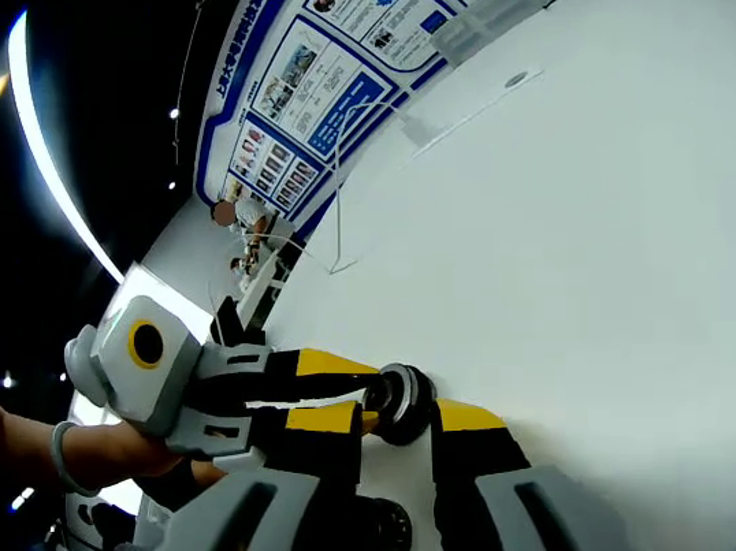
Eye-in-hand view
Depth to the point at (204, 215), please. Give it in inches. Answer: 161.6
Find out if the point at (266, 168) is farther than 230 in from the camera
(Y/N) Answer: N
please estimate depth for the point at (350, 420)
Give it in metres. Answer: 0.086
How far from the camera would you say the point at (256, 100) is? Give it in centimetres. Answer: 229.6
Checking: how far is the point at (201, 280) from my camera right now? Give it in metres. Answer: 3.930
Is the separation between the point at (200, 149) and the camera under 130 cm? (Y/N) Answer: N
